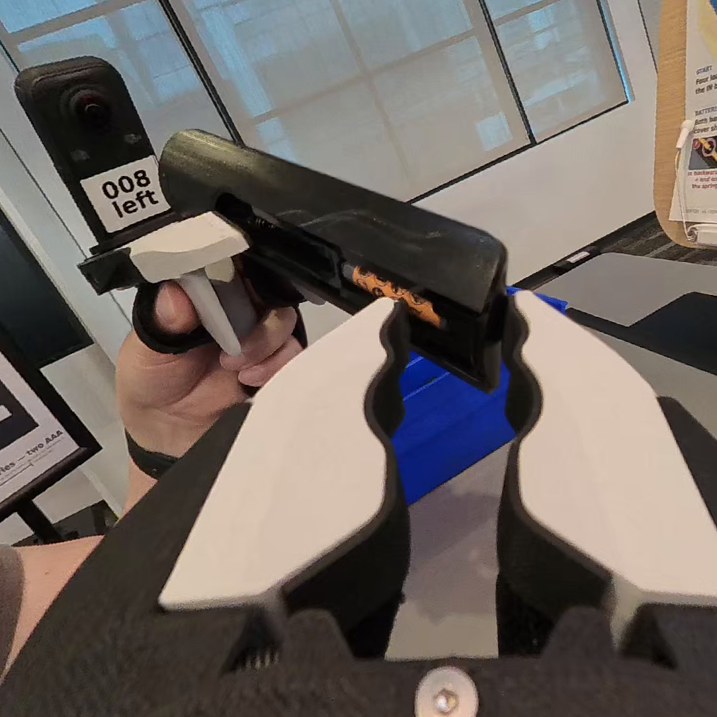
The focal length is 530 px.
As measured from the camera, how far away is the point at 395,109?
9.460ft

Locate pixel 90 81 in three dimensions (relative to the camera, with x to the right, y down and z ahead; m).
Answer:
(-0.124, -0.135, 0.278)

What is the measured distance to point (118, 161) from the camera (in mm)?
300

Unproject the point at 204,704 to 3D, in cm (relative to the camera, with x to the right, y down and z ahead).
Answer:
(-1.3, 3.2, 5.6)

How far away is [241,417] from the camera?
9.6 centimetres

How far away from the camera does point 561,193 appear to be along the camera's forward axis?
9.954 feet

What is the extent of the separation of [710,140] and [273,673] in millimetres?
457

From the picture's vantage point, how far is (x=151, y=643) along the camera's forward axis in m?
0.066

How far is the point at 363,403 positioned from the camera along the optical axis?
0.095m

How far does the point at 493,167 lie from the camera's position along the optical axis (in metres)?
2.950

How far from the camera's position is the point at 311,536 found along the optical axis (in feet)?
0.242

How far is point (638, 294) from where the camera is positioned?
647 millimetres

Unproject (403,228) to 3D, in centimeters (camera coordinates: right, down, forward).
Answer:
(1.4, -3.6, 14.2)
